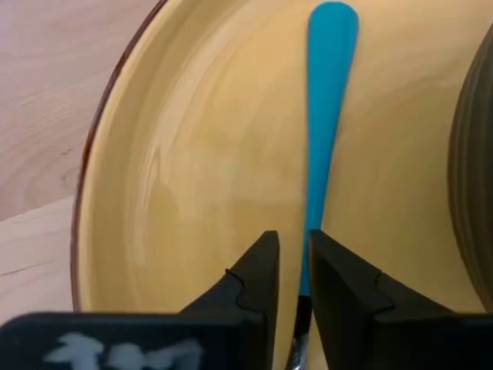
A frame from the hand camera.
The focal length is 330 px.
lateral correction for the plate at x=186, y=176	left
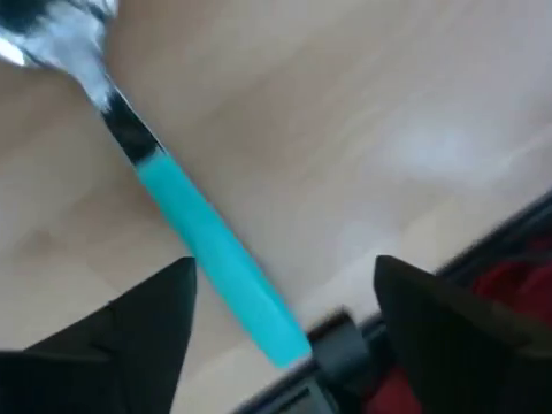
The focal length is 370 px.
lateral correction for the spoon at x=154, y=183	left
